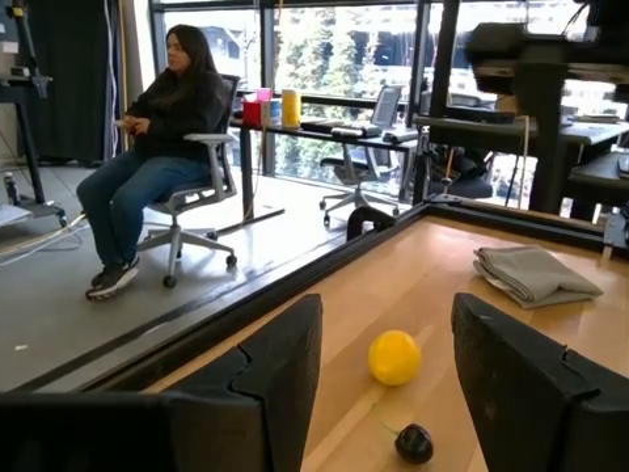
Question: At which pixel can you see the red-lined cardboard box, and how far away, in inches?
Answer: I can't tell, because I don't see any red-lined cardboard box.

Question: How much farther off is the person at (x=159, y=138) than the surface at (x=249, y=421)? Reply in plain English.
Answer: Looks like 78.6 inches.

Question: Which one's further back, the surface at (x=359, y=104) or the dark berry? Reply in plain English.
Answer: I'd go with the surface at (x=359, y=104).

